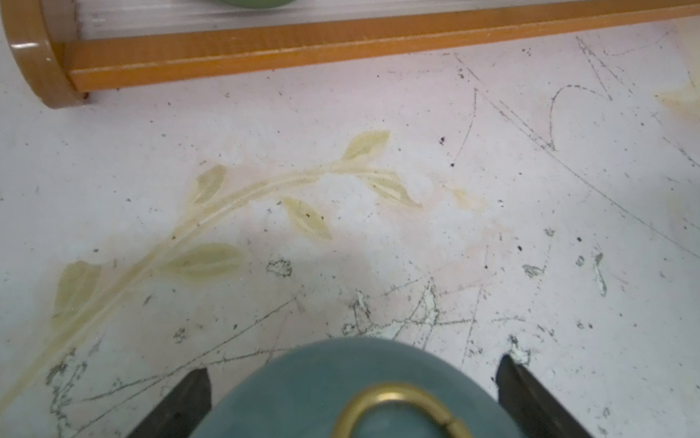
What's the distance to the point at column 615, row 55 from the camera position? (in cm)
Close to 24.7 cm.
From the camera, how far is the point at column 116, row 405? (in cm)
Estimated at 12.4 cm.
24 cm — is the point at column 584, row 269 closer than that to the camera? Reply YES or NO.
YES
